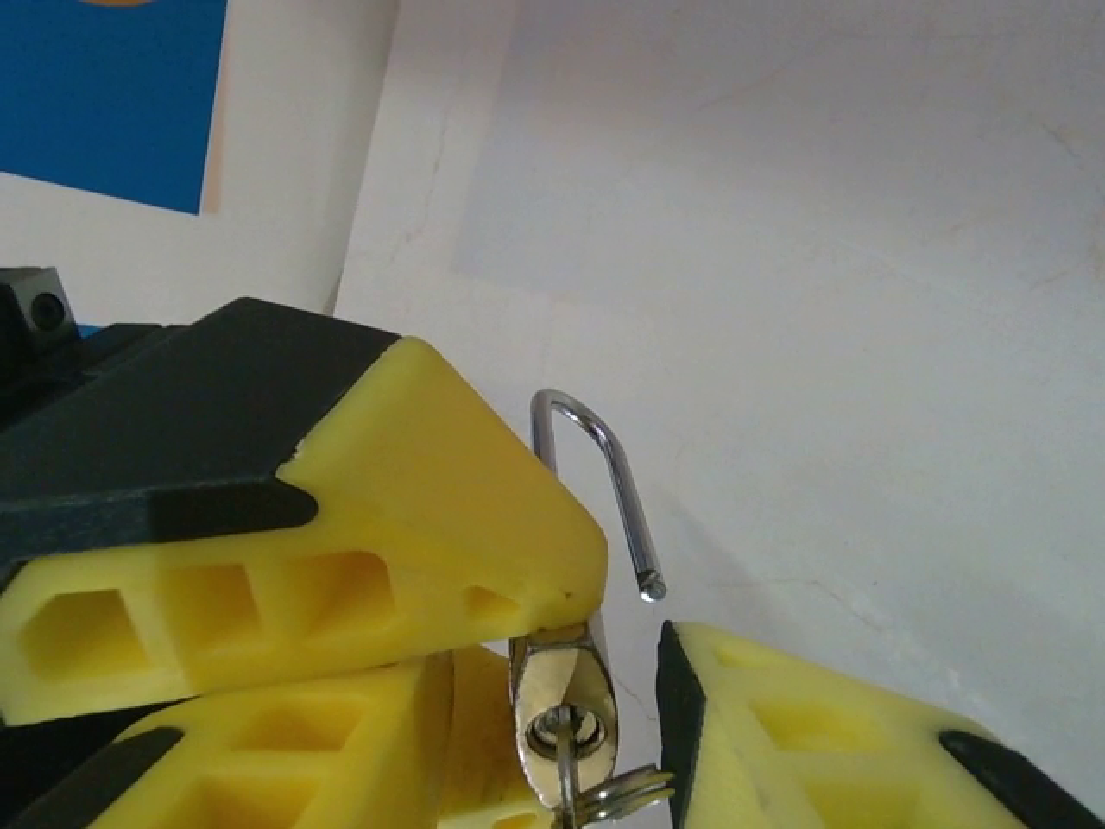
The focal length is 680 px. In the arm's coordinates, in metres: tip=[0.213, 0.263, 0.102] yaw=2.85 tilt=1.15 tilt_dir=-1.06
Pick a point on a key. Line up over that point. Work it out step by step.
Key: pixel (563, 702)
Spot straight below the gripper: (558, 656)
Gap right in the image ≈ 0.014 m
Gap up in the image ≈ -0.003 m
Image right, in the arm's axes = (cos(yaw), sin(yaw)) = (cos(2.85), sin(2.85)) = (-0.958, 0.287)
Image up, in the arm's axes = (-sin(yaw), cos(yaw)) = (-0.287, -0.958)
Move = gap right * image right + gap up * image up = 0.014 * (-0.958, 0.287) + (-0.003) * (-0.287, -0.958) = (-0.013, 0.007) m
Goal = tip + move = (0.213, 0.263) + (-0.013, 0.007) = (0.200, 0.270) m
Distance to move = sqrt((-0.013)^2 + 0.007^2) = 0.015 m
Lined up before the move (within 0.02 m)? 0.015 < 0.02, so yes
